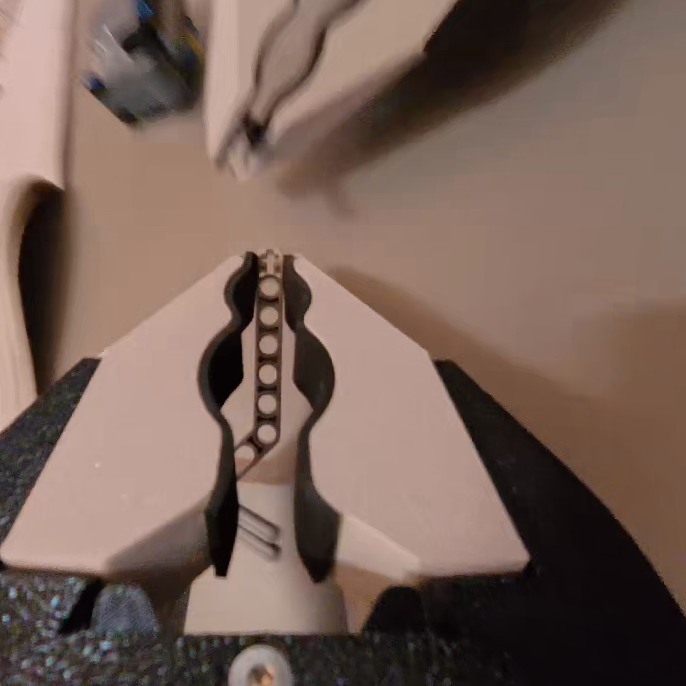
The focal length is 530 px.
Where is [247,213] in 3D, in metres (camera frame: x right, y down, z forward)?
(-0.038, -0.050, 0.196)

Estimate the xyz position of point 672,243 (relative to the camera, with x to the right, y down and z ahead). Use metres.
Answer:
(0.093, -0.030, 0.171)

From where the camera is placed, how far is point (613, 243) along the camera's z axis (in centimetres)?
17.3

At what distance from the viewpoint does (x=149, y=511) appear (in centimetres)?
6.8

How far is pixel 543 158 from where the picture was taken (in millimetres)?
182

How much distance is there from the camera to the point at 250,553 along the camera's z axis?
17.0 centimetres

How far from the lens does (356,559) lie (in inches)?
2.80

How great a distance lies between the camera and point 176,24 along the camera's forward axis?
0.628 ft

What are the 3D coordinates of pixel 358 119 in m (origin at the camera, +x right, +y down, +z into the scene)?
(0.004, -0.084, 0.196)

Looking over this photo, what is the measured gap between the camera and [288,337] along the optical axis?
7.20 inches

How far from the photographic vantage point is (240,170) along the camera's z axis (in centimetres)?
16.1

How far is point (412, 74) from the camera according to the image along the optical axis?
0.644 ft
